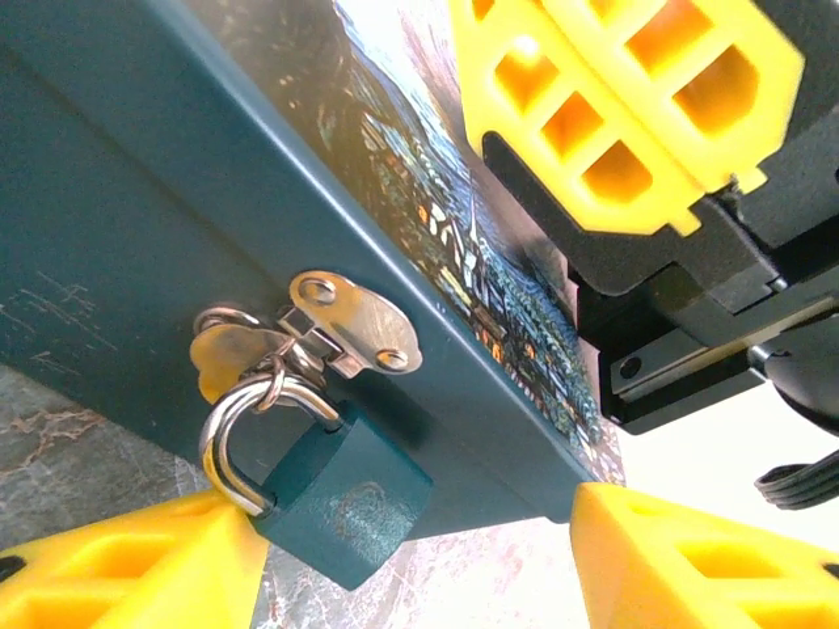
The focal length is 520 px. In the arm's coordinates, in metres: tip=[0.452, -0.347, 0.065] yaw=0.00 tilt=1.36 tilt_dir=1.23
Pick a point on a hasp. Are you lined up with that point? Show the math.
Hasp: at (357, 321)
Going straight down, the gripper lands at: (419, 506)
Gap right in the picture ≈ -0.037 m
Gap up in the picture ≈ 0.011 m
Picture right, in the arm's axes = (cos(yaw), sin(yaw)) = (cos(0.00), sin(0.00)) = (1.000, 0.000)
Picture up, in the arm's axes = (-sin(yaw), cos(yaw)) = (0.000, 1.000)
Move = gap right × picture right + gap up × picture up = -0.037 × (1.000, 0.000) + 0.011 × (0.000, 1.000) = (-0.037, 0.011) m
Target = tip + move = (0.452, -0.347) + (-0.037, 0.011) = (0.415, -0.336) m
Length of the move = √((-0.037)² + 0.011²) = 0.039 m
Lined up (within 0.02 m)? 0.039 ≥ 0.02, so no
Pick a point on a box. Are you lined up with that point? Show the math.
Box: at (118, 236)
Going straight down, the gripper lands at: (419, 506)
Gap right in the picture ≈ -0.063 m
Gap up in the picture ≈ 0.017 m
Picture right, in the arm's axes = (cos(yaw), sin(yaw)) = (cos(0.00), sin(0.00)) = (1.000, 0.000)
Picture up, in the arm's axes = (-sin(yaw), cos(yaw)) = (0.000, 1.000)
Move = gap right × picture right + gap up × picture up = -0.063 × (1.000, 0.000) + 0.017 × (0.000, 1.000) = (-0.063, 0.017) m
Target = tip + move = (0.452, -0.347) + (-0.063, 0.017) = (0.389, -0.330) m
Length of the move = √((-0.063)² + 0.017²) = 0.065 m
Lined up (within 0.02 m)? 0.065 ≥ 0.02, so no
